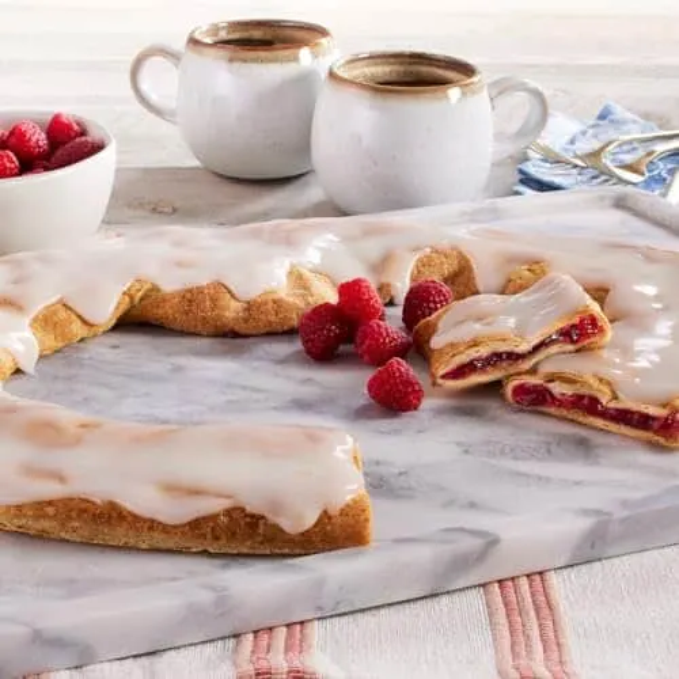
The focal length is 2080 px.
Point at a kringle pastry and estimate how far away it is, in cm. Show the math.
Position in the image: (509, 332)
Edge pixels: (423, 353), (600, 308)
Size in the image = sqrt((600 - 423)**2 + (353 - 308)**2) = 183 px
Actual size ~ 7.7 cm
Distance = focal length * actual size / size in the image = 2080 * 7.7 / 183 = 87.5 cm
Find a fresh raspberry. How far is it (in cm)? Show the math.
Position in the image: (322, 332)
Edge pixels: (317, 360), (329, 303)
Size in the image = sqrt((329 - 317)**2 + (360 - 303)**2) = 58 px
Actual size ~ 2.5 cm
Distance = focal length * actual size / size in the image = 2080 * 2.5 / 58 = 89.7 cm
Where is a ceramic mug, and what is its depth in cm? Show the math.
Position in the image: (412, 131)
Edge pixels: (311, 144), (545, 112)
Size in the image = sqrt((545 - 311)**2 + (144 - 112)**2) = 236 px
Actual size ~ 11.9 cm
Distance = focal length * actual size / size in the image = 2080 * 11.9 / 236 = 104.9 cm
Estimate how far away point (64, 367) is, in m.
0.892
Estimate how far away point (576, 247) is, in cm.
96.0
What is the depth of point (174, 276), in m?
0.921
